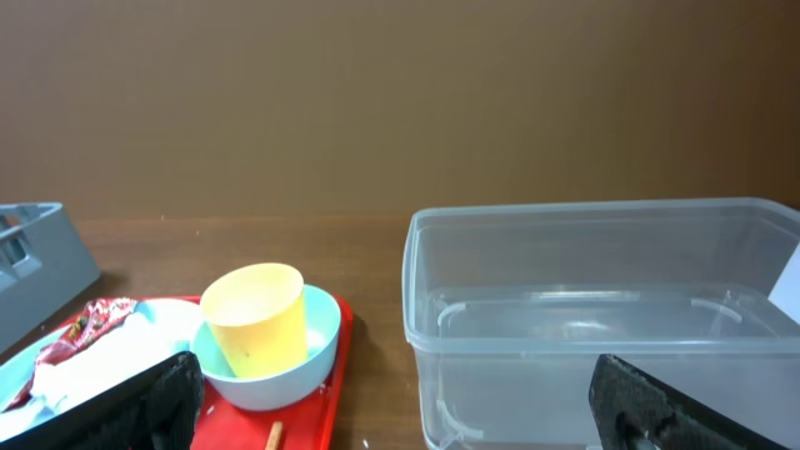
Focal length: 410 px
If this photo were cut into a left photo and a right photo, which one, right or left, would the cup mostly fit into? Answer in JSON. Answer: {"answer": "left"}
If the cup tows the red snack wrapper behind it, which way is the pair heading in the image, right or left? Answer in JSON. Answer: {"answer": "right"}
If the red snack wrapper switched sides relative to the gripper, would it end up on the camera's left? Answer in JSON. Answer: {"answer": "no"}
